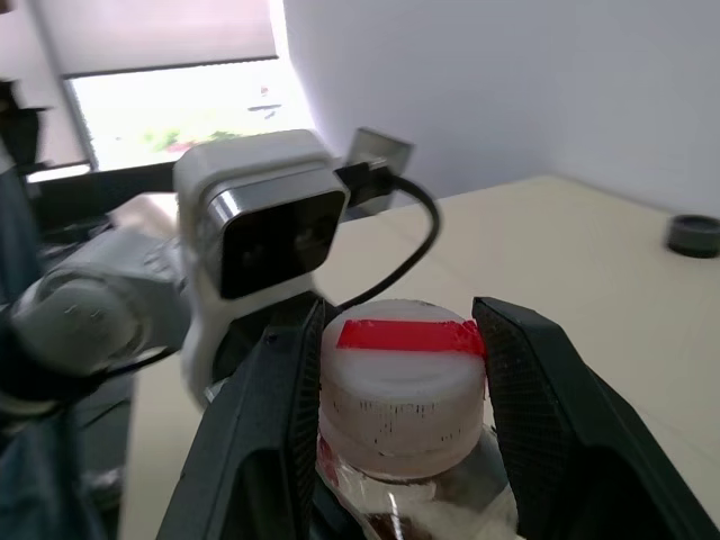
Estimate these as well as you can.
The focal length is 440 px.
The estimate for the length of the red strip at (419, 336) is 3.0 centimeters.
